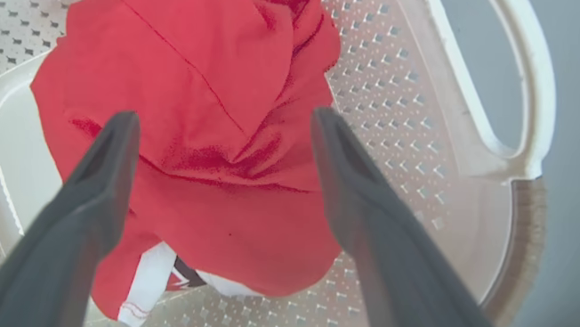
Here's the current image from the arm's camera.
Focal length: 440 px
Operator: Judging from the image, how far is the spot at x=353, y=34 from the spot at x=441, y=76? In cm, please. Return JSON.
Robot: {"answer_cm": 7.1}
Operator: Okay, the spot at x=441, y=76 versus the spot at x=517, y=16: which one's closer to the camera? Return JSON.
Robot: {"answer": "spot at x=517, y=16"}
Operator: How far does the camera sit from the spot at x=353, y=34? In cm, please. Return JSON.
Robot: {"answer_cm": 28.4}
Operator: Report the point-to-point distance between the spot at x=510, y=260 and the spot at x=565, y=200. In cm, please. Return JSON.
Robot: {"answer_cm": 20.3}
